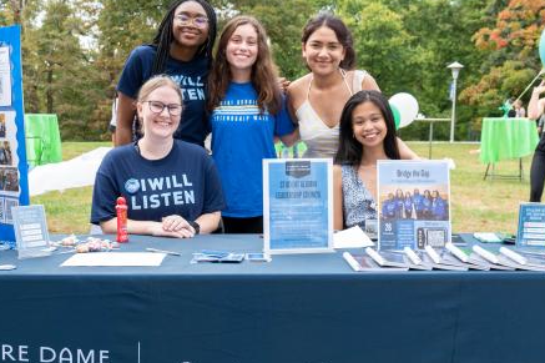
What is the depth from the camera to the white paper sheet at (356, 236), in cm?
225.7
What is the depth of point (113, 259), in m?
2.012
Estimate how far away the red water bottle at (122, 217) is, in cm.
227.5
